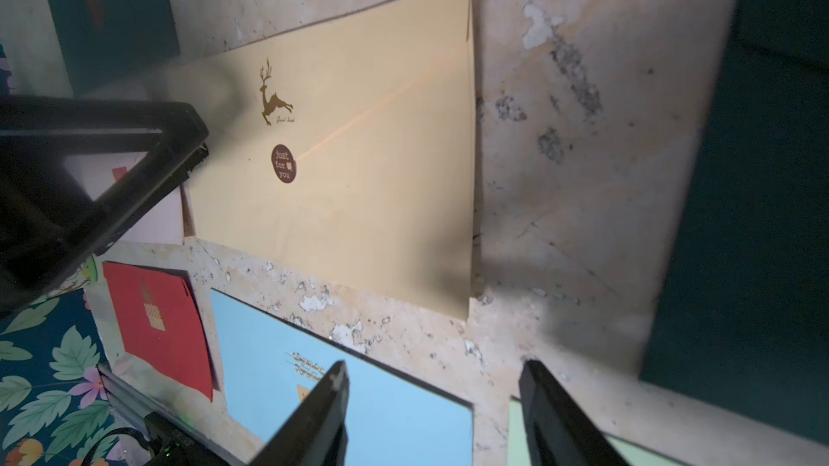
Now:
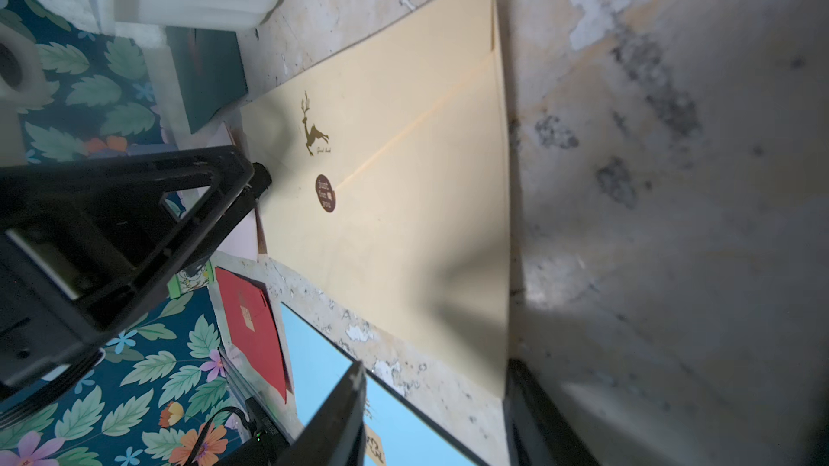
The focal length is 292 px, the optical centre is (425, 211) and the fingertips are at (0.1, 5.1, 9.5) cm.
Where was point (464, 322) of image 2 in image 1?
[432, 269]
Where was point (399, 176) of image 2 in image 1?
[373, 144]
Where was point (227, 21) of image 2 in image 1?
out of view
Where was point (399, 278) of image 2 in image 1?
[367, 240]
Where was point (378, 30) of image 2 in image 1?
[356, 10]
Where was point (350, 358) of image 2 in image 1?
[305, 331]
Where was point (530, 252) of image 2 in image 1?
[488, 202]
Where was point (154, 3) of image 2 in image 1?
out of view
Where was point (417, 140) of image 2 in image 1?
[393, 112]
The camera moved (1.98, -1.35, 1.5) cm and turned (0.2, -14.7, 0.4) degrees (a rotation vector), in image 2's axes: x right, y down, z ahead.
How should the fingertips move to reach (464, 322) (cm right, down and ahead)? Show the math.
Match in image 1: (432, 269)
Lens distortion: small
Corrected for the turn = (432, 269) rotated by (-0.2, 14.7, -0.4) degrees = (510, 272)
Disparity in y = 272 - 322 = -50 px
Pixels from centre = 272 - 211 = 61 px
Depth = (focal length × move down - pixels from centre × move ahead) / disparity = (292 × (-1.35) - 61 × 1.5) / (-50) = (-394.2 - 91.5) / (-50) = -485.7 / (-50) = 9.7 cm
Right of the camera ≈ 1.3 cm
Down from the camera ≈ 3.5 cm
Offset = (right, down, depth) - fingertips = (1.3, 3.5, 9.7) - (0.1, 5.1, 9.5) = (1.2, -1.6, 0.2) cm
Between the fingers? maybe
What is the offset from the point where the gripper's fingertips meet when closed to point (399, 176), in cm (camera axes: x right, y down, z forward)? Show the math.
Match in image 1: (373, 144)
Lens distortion: small
Corrected for the turn = (373, 144) rotated by (-0.2, 14.7, -0.4) degrees = (448, 146)
Disparity in x = 448 - 399 = 49 px
Pixels from centre = 448 - 425 = 23 px
Depth = (focal length × move right - pixels from centre × move ahead) / disparity = (292 × 1.98 - 23 × 1.5) / 49 = (578.16 - 34.5) / 49 = 543.66 / 49 = 11.1 cm
Right of the camera = (x - centre x) × depth / focal length = (399 - 425) × 11.1 / 292 = -1.0 cm
Down from the camera = (y - centre y) × depth / focal length = (176 - 211) × 11.1 / 292 = -1.3 cm
Offset = (right, down, depth) - fingertips = (-1.0, -1.3, 11.1) - (0.1, 5.1, 9.5) = (-1.1, -6.4, 1.6) cm
Between the fingers? no
